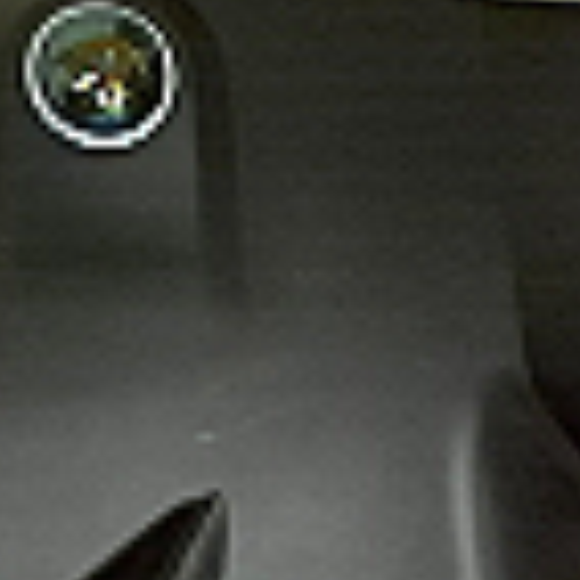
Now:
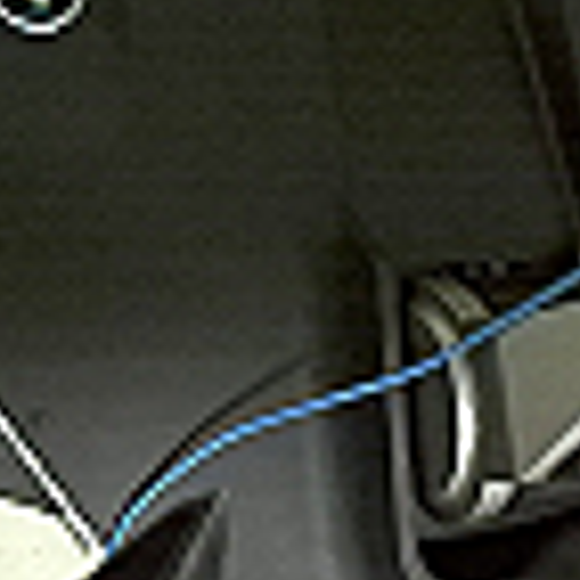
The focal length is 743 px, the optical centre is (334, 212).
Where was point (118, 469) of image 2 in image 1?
out of view
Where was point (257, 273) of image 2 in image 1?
[412, 498]
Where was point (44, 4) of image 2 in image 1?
[115, 105]
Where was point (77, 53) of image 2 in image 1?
[160, 173]
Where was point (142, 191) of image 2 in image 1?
[253, 380]
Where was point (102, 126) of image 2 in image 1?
[195, 283]
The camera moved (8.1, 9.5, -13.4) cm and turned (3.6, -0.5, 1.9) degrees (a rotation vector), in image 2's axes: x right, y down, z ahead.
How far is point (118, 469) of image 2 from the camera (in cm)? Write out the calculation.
In image 1: out of view, so can't triangulate
Depth by eye ≈ 37.5 cm
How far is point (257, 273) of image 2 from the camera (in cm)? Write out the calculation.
In image 1: (412, 498)
Lens distortion: small
Without the rotation = (412, 498) rotated by (-3.6, 0.5, -1.9) degrees = (431, 550)
Parallax in y = 550 − 273 = 277 px
Pixels from centre = 550 − 212 = 338 px
Depth = (focal length × move down − pixels from centre × move ahead) ÷ parallax = (743 × 9.5 − 338 × (-13.4)) ÷ 277 = (7058.5 − (-4529.2)) ÷ 277 = 11587.7 ÷ 277 = 41.8 cm
